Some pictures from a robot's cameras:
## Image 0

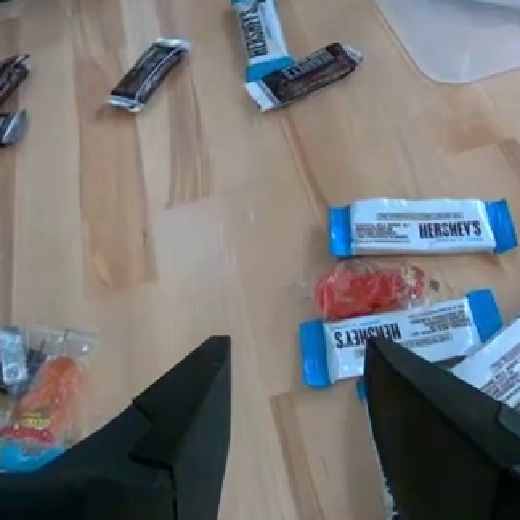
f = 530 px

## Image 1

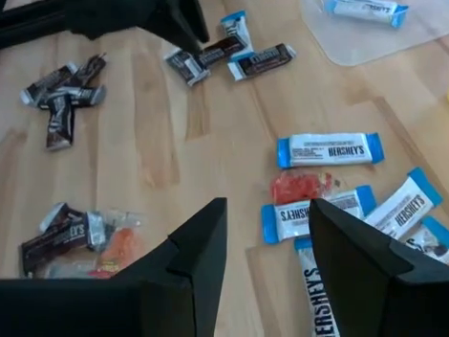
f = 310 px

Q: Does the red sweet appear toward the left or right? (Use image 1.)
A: right
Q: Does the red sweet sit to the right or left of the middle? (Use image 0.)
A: right
